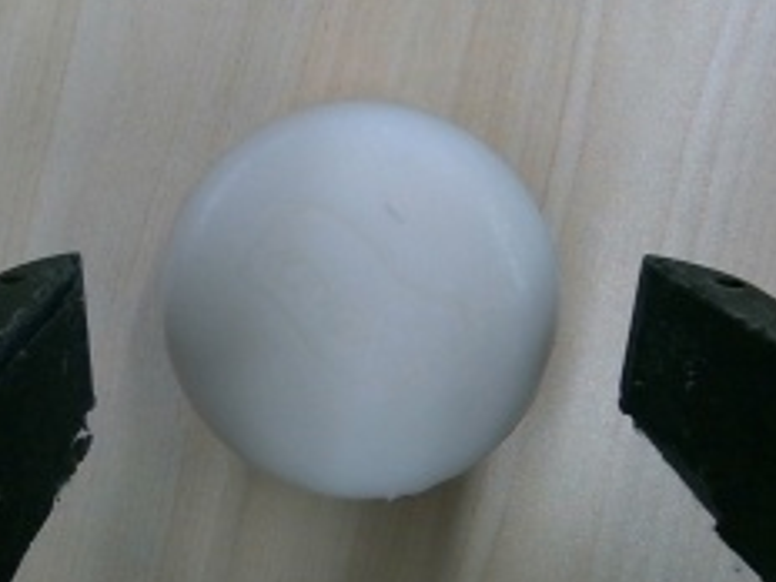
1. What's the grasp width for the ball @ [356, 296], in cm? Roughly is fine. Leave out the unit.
6
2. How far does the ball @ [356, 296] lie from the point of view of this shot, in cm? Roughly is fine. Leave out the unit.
11
